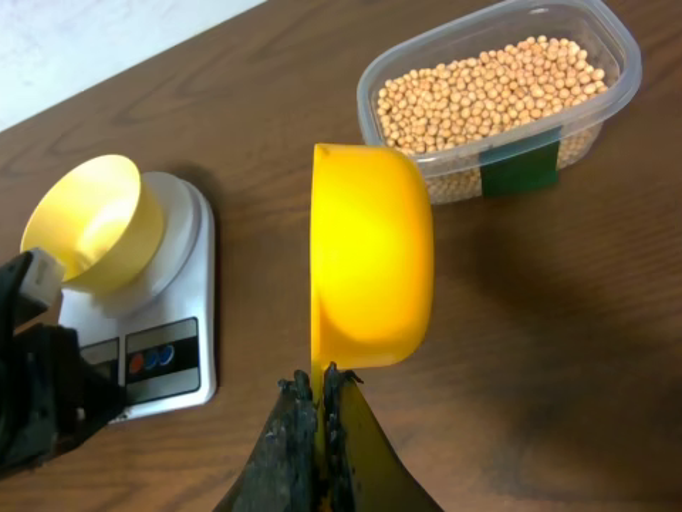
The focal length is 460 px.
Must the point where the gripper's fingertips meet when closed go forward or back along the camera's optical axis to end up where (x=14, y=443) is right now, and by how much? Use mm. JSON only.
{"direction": "forward", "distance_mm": 138}

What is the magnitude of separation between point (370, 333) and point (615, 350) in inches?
8.57

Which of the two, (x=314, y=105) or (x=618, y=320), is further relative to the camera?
(x=314, y=105)

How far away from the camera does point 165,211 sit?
1.252 feet

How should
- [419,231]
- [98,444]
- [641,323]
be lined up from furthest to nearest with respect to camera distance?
[98,444] → [641,323] → [419,231]

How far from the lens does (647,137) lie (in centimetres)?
32.0

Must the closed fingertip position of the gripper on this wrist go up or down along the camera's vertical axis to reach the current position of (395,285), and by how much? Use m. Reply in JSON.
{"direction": "up", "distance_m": 0.028}

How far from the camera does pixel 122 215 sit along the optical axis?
390 millimetres

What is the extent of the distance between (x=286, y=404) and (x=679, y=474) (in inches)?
9.33

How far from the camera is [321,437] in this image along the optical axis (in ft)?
0.256

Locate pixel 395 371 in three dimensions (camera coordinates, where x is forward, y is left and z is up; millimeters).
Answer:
(296, -34, -73)

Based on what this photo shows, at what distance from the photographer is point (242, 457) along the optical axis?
11.83 inches

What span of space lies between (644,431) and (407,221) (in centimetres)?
21.6

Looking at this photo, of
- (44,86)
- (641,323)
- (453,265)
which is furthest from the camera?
(44,86)

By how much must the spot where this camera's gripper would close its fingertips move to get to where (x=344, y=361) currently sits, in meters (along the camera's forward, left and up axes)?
(0.014, -0.008, 0.010)

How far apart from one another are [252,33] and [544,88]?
379mm

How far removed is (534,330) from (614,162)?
0.427 ft

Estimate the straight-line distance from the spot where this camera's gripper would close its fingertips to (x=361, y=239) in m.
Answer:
0.041

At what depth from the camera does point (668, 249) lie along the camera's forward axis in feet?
0.924

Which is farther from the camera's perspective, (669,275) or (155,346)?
(155,346)

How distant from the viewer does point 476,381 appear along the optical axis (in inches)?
10.99

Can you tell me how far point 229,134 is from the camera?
47.0 centimetres

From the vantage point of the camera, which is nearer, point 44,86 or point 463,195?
point 463,195

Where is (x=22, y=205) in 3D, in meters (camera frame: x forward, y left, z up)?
(0.541, 0.396, 0.063)

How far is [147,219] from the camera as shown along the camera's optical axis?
34.4 cm

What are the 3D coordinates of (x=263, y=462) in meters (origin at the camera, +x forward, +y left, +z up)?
(0.067, 0.011, -0.030)

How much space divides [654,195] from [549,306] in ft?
0.321
